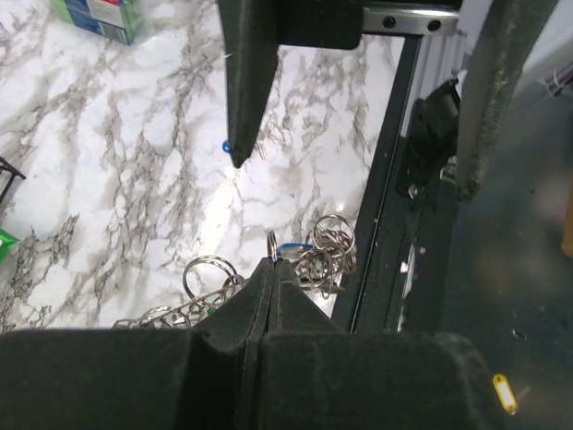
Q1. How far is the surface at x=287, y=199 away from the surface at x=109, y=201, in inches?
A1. Roughly 10.0 in.

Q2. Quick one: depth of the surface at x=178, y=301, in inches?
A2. Roughly 18.9 in.

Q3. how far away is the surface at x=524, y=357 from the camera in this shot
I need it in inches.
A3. Roughly 21.2 in.

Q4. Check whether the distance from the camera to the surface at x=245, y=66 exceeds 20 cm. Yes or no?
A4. No.

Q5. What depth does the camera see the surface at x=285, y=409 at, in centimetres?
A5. Roughly 2.9 cm.

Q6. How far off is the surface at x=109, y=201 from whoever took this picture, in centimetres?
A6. Roughly 50.7 cm.

